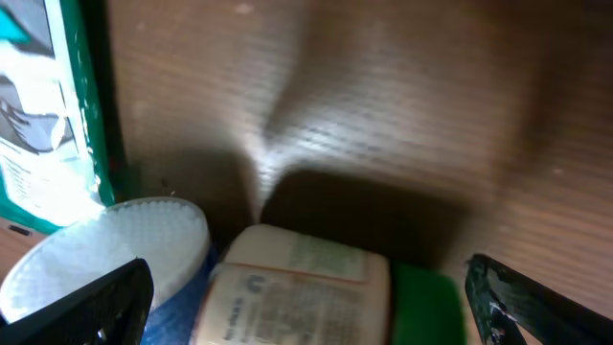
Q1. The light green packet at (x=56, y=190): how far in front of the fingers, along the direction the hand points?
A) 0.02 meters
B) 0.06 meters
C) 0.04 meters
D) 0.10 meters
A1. B

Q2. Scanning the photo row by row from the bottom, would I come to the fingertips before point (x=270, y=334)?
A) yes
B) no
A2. B

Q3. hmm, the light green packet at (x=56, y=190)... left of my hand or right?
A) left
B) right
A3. A

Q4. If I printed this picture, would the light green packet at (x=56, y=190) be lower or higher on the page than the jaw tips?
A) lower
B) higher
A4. B

